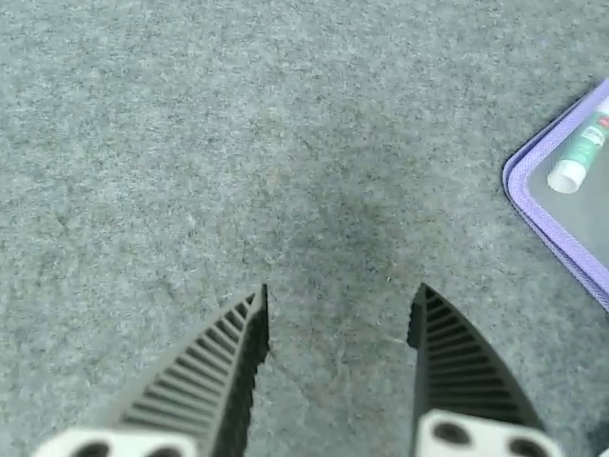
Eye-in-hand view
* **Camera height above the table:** 266 millimeters
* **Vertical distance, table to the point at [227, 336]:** 158 millimeters
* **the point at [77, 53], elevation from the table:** 0 millimeters
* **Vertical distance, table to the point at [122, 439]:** 186 millimeters
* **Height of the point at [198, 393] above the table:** 173 millimeters
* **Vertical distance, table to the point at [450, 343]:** 165 millimeters
